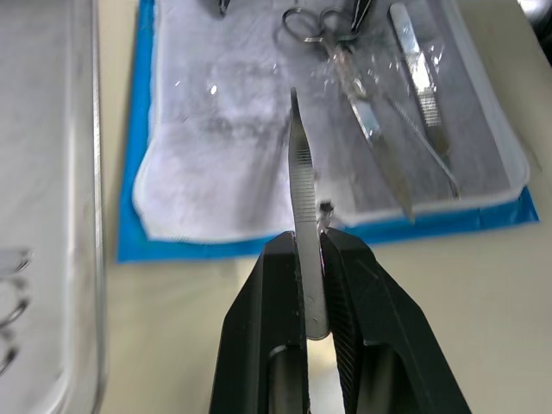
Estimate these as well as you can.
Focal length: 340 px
What distance separates the spot at <140, 209> from the camera?
It's about 139 mm away.

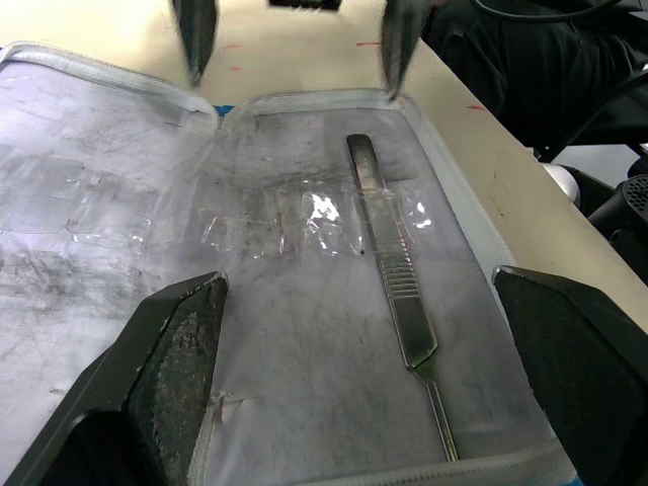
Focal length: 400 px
What distance separates the spot at <191, 465> from the camera?
It's about 73 mm away.

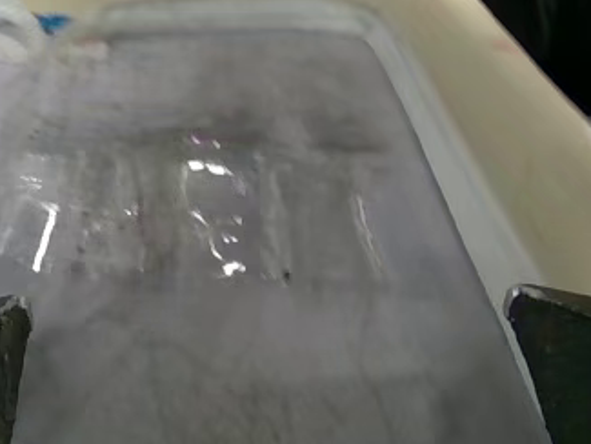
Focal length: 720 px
What distance separates the spot at <539, 88> from the camera?
It's about 189 mm away.

